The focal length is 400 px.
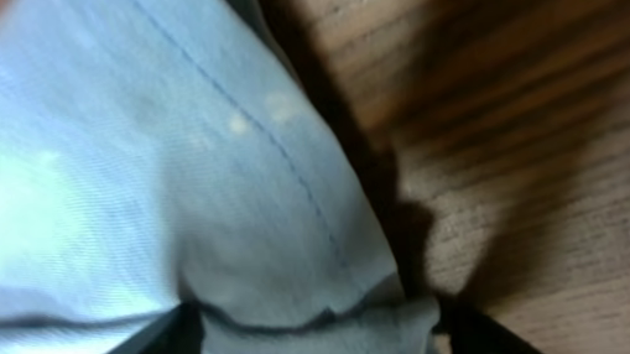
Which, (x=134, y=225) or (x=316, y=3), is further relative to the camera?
(x=134, y=225)

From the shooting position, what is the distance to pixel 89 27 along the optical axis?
2.76 inches

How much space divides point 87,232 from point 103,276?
12 millimetres

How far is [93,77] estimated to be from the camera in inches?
2.90

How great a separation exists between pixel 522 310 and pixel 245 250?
2.56 inches

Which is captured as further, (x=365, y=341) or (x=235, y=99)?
(x=365, y=341)

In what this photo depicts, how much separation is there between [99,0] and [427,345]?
0.100 meters

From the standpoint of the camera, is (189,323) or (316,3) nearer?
(316,3)

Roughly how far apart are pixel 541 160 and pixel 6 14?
0.100m

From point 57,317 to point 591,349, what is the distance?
13.7cm

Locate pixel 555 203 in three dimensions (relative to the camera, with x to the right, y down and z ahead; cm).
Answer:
(4.6, 0.5, 7.5)

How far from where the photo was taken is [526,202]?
0.076m

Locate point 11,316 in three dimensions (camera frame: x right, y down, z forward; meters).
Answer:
(-0.085, 0.039, 0.113)

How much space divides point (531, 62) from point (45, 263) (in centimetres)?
11.5

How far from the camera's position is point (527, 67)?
63 mm

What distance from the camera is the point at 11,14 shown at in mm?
73

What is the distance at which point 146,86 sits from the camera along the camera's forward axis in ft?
0.239

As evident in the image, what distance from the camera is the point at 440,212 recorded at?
82 mm

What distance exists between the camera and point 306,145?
0.246ft

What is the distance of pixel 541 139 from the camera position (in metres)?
0.068

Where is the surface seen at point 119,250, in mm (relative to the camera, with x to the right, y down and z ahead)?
(-45, 17, 93)
